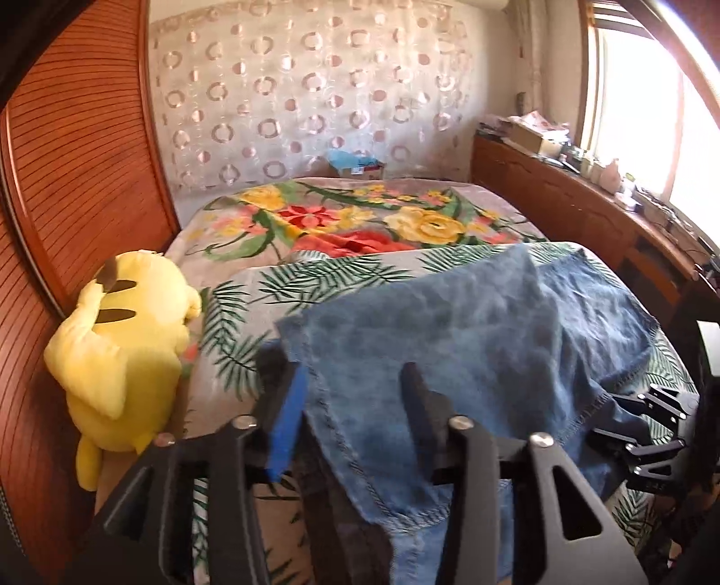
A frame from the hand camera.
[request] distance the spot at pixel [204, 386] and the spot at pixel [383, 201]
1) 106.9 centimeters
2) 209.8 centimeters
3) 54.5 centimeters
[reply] 1
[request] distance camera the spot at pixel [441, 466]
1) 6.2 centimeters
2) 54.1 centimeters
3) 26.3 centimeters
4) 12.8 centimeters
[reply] 1
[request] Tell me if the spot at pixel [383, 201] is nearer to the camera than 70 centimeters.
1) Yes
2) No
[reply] 2
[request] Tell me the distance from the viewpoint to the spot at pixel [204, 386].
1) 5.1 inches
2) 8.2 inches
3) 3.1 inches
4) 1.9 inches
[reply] 2
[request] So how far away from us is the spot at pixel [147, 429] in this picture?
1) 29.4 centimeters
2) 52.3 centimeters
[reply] 1
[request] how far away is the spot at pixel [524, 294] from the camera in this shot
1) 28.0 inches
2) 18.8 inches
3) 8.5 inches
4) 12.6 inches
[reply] 3
